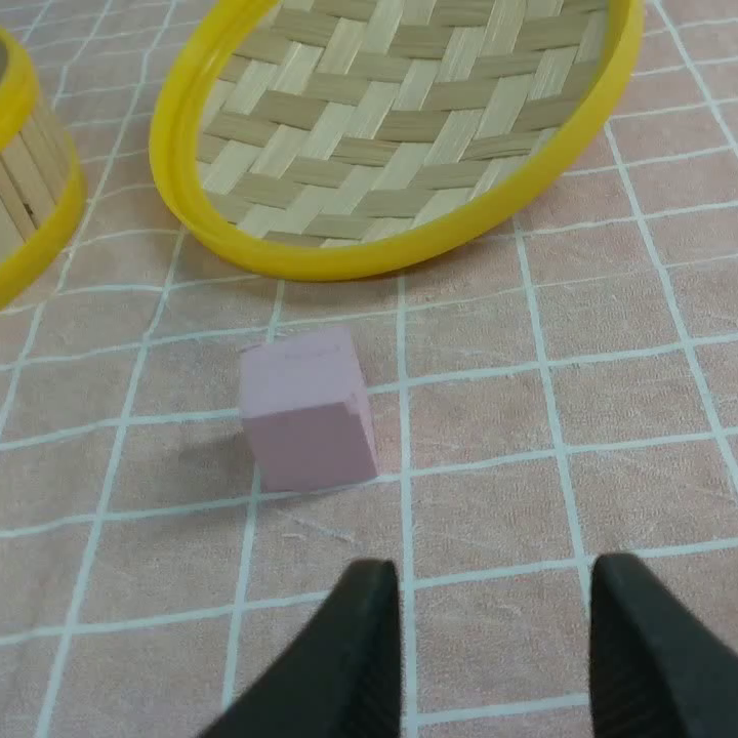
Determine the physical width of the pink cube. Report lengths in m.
Approximately 0.037 m.
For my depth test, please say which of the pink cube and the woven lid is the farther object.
The woven lid.
